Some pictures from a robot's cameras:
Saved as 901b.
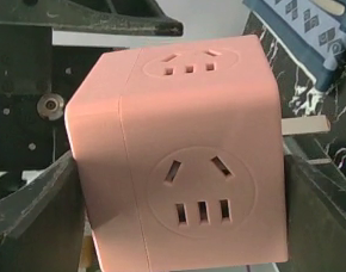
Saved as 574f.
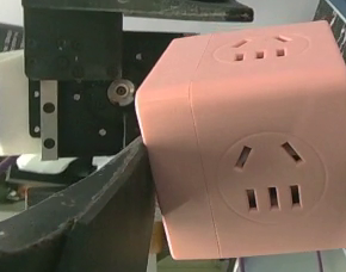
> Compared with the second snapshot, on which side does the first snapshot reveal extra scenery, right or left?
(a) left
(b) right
b
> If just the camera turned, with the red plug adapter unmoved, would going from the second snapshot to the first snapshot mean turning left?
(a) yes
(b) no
b
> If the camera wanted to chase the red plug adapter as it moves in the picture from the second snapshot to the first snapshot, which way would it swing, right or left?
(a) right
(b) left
b
